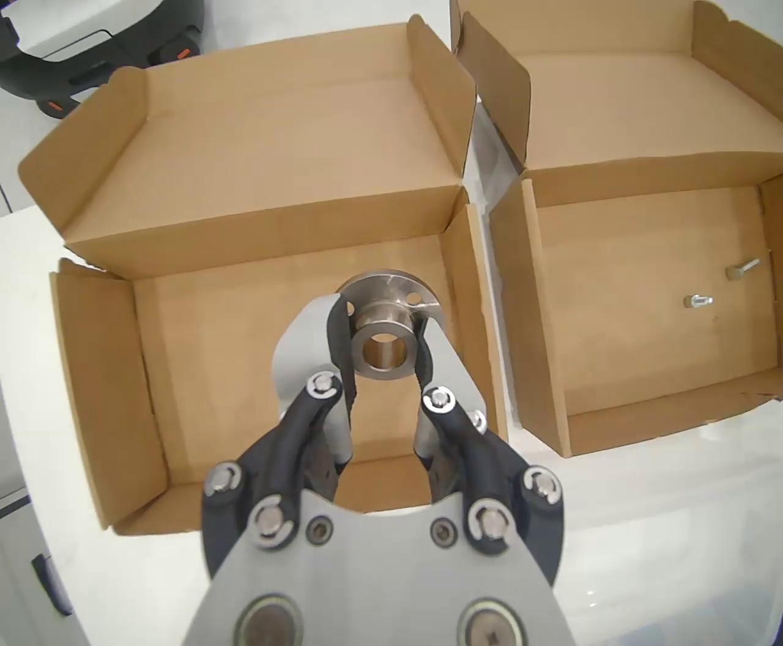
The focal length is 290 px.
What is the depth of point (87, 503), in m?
0.272
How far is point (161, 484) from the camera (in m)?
0.256
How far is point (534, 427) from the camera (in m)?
0.246
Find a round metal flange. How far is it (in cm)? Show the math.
Location: (387, 301)
Edges: (383, 270), (406, 376)
Apparent span = sqrt((406 - 383)^2 + (376 - 270)^2) = 108 px
Real span: about 5.1 cm
Depth = focal length * real span / apparent span = 290 * 5.1 / 108 = 13.7 cm
